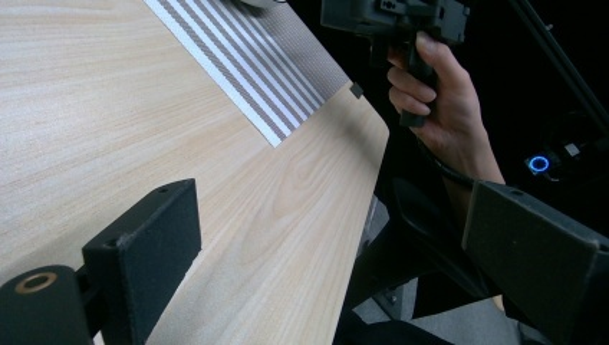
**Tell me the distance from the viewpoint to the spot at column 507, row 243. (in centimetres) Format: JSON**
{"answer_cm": 7.4}

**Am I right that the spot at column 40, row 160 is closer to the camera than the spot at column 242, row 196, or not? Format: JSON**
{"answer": true}

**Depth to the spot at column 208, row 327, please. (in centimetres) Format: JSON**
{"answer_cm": 12.7}

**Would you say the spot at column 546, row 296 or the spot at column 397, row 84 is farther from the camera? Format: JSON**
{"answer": "spot at column 397, row 84"}

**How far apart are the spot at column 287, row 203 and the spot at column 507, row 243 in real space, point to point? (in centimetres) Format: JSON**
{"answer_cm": 14.7}

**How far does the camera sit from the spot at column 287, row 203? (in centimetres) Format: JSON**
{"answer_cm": 20.9}

